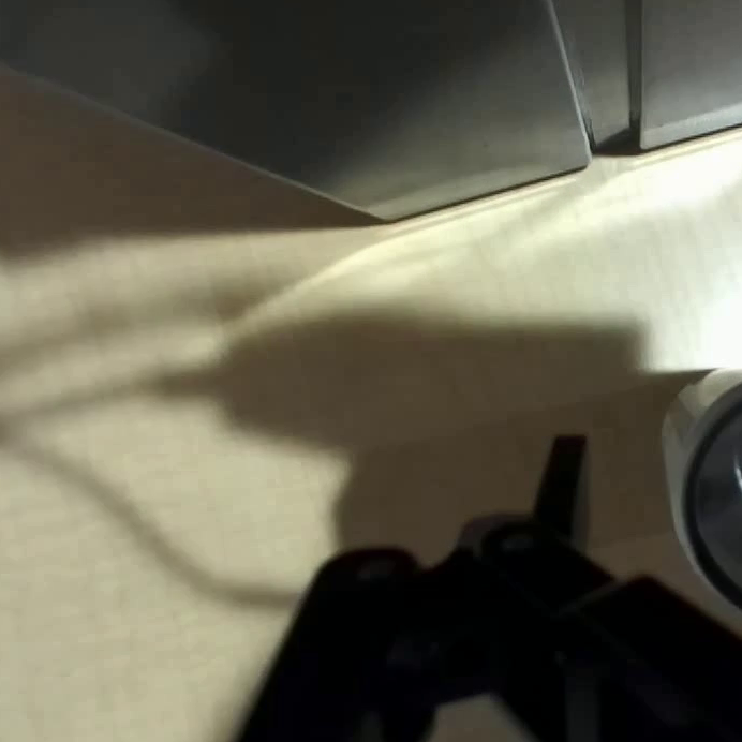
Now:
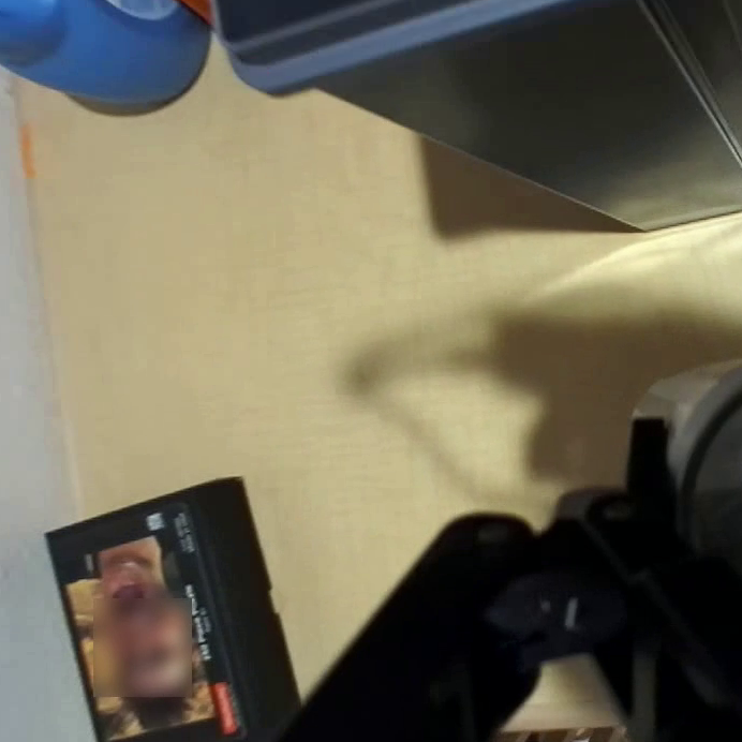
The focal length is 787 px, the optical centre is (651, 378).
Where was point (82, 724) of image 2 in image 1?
out of view
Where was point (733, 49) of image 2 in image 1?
out of view
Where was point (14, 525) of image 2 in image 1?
out of view
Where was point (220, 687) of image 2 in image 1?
out of view
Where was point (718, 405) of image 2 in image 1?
moved
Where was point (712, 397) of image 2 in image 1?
moved
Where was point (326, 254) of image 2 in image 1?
out of view
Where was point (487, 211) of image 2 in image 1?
[85, 206]
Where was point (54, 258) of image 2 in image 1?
out of view
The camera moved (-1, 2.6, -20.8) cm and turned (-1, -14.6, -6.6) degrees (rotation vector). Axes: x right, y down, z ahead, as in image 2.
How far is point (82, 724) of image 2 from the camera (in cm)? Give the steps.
In image 1: out of view, so can't triangulate
Estimated depth ≈ 61.2 cm
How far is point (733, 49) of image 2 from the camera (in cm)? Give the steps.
In image 1: out of view, so can't triangulate
Estimated depth ≈ 22.9 cm
